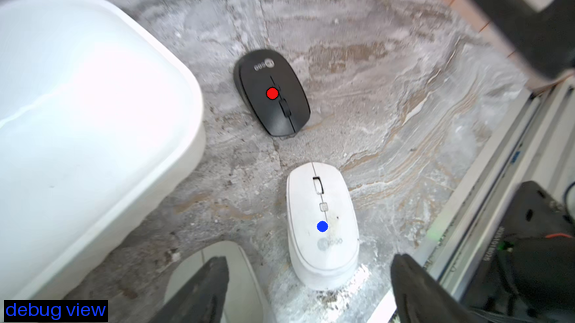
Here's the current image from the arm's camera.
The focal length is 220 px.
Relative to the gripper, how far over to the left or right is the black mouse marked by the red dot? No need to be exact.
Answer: 3 centimeters to the left
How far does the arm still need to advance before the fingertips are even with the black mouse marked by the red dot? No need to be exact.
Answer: approx. 14 centimeters
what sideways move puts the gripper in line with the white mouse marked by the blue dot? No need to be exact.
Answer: 1 centimeter to the right
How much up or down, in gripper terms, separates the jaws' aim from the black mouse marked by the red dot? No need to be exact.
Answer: 3 centimeters up
